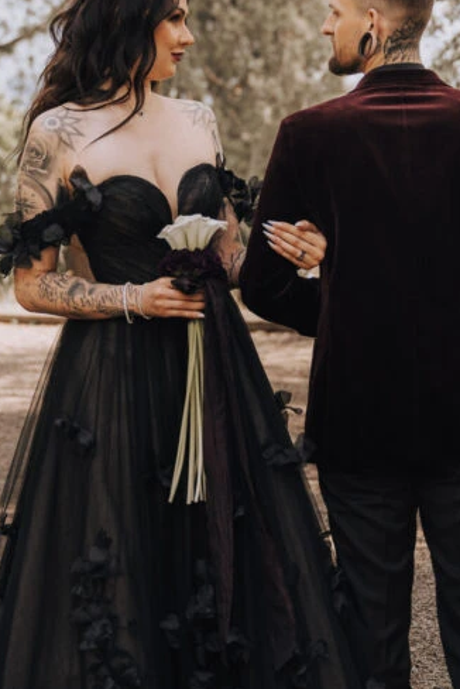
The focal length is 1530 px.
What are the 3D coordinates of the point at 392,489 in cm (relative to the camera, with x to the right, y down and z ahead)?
(37, 33, 345)

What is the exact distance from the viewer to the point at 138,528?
3491 millimetres

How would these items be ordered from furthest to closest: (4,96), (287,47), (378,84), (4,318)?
(4,96) > (287,47) > (4,318) > (378,84)

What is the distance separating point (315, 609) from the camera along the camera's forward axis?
137 inches

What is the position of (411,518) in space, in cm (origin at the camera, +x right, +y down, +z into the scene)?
(42, 40, 350)

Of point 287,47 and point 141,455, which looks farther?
point 287,47

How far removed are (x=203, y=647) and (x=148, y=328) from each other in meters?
0.75

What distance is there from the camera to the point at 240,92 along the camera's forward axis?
84.1ft

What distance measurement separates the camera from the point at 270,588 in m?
3.45

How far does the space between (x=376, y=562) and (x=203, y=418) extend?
0.51 meters

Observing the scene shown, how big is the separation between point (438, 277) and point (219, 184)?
0.67m

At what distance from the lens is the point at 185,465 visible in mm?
3513

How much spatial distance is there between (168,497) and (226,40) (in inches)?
876

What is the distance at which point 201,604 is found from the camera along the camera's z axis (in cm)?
343

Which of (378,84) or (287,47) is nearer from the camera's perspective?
(378,84)

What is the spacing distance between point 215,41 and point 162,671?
22419 millimetres

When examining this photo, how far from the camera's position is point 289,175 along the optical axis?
334 cm

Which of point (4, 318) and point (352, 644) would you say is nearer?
point (352, 644)

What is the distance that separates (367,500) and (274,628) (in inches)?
14.0

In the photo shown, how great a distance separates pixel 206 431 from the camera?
349cm

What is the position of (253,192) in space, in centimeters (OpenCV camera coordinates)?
(6, -38, 382)

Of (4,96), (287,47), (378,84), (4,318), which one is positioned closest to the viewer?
(378,84)

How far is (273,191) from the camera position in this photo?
3.36 meters
